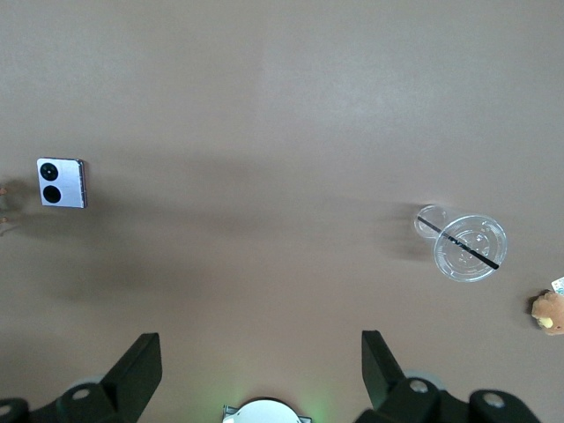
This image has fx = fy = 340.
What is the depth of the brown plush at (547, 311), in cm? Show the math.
Real size ~ 7.5 cm
Edge pixels: (547, 293), (547, 334)
Apparent size = 334 - 293 = 41 px
Distance from the camera = focal length * real size / apparent size = 340 * 7.5 / 41 = 62.2 cm
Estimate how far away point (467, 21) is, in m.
0.515
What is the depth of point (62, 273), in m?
0.647
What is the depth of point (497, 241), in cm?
47.9
